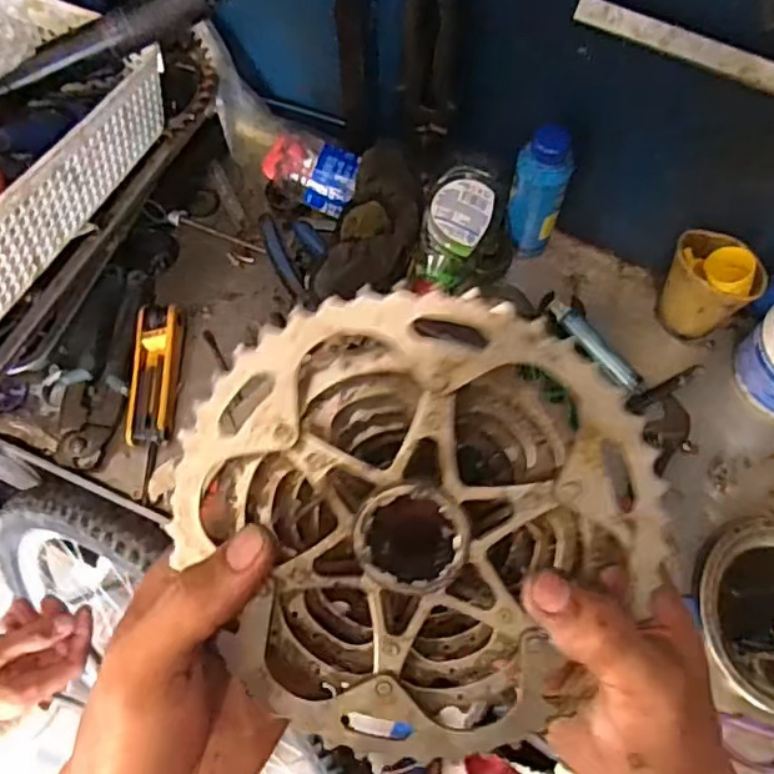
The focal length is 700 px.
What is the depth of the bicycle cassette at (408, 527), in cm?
27.5
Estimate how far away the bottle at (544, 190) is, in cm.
64.8
